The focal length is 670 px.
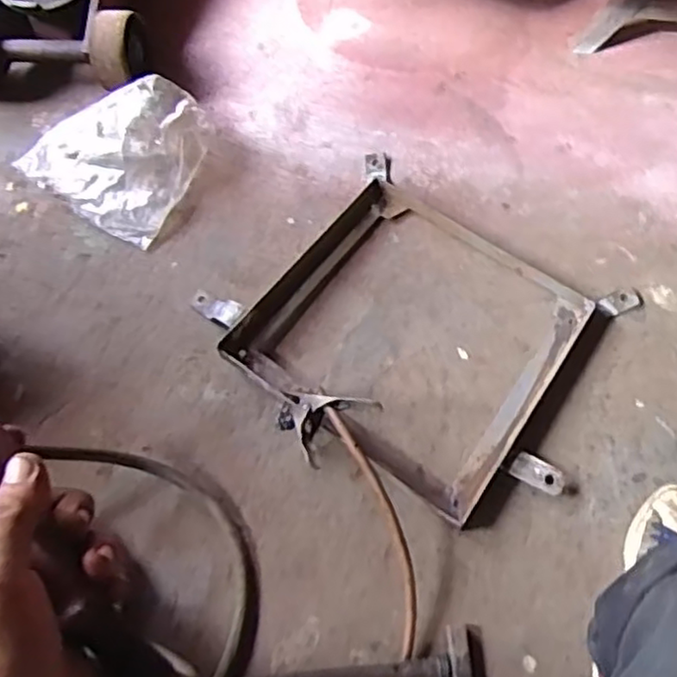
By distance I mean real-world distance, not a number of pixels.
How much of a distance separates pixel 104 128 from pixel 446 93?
58.0 centimetres

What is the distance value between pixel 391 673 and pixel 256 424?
1.141ft

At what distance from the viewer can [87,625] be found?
15.01 inches

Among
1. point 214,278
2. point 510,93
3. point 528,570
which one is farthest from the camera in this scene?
point 510,93

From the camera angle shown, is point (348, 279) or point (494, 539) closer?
point (494, 539)

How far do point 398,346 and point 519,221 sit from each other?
285mm

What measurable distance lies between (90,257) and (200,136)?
0.267 meters

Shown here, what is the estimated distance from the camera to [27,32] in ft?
4.241

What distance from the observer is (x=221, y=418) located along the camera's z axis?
973 mm

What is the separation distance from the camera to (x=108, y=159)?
109.7 centimetres

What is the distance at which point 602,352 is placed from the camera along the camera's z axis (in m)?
0.945

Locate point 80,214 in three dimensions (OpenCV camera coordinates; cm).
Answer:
(-40.9, -20.4, 111.7)

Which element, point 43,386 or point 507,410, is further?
point 43,386

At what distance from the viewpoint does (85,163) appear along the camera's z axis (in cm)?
111.3

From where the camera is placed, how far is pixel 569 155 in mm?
1111

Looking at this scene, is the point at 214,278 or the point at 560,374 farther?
the point at 214,278

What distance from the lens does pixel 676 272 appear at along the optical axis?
3.253 feet

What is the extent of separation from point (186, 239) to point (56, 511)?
765mm

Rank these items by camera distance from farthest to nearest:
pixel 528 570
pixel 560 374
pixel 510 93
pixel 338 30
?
pixel 338 30 > pixel 510 93 > pixel 560 374 > pixel 528 570

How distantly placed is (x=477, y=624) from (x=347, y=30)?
1.065 meters

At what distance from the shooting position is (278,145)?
115.2cm

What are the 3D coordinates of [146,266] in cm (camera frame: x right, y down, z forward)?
(-29.3, -11.5, 107.3)

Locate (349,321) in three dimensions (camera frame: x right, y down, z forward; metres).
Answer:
(0.019, -0.028, 1.007)
